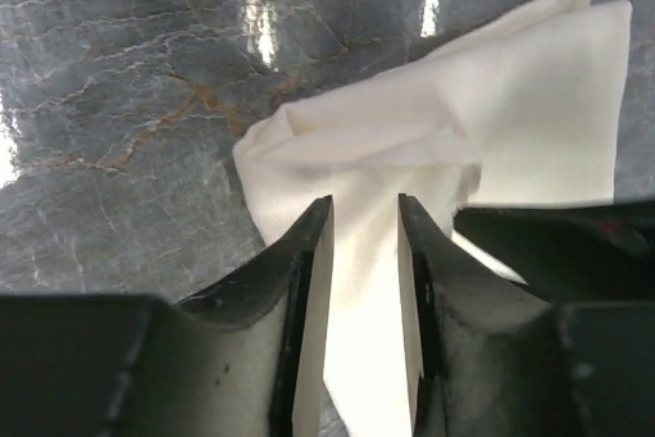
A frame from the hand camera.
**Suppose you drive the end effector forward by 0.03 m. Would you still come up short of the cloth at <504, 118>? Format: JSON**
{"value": true}

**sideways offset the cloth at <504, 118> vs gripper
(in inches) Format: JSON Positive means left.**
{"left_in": -2.2}

